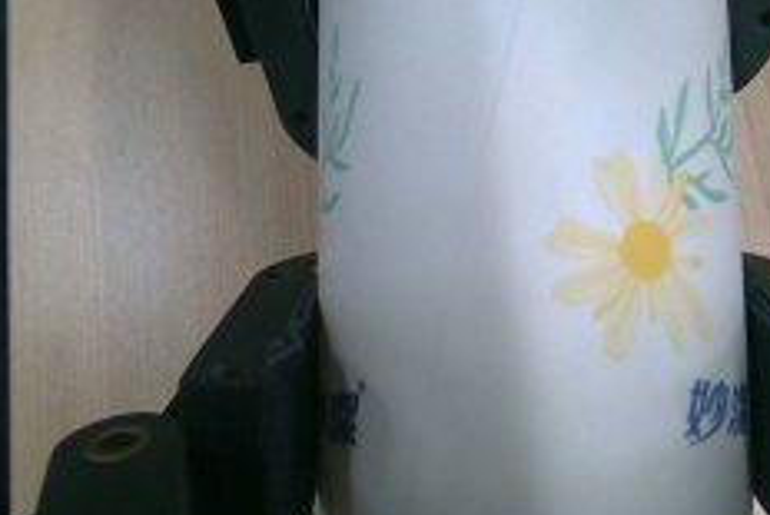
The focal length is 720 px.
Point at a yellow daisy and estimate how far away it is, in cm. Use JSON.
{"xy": [638, 270], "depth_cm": 7.1}
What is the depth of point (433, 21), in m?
0.071
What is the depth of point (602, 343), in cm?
7.0
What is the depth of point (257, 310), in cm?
8.2
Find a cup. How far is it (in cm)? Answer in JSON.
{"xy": [536, 456], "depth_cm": 6.9}
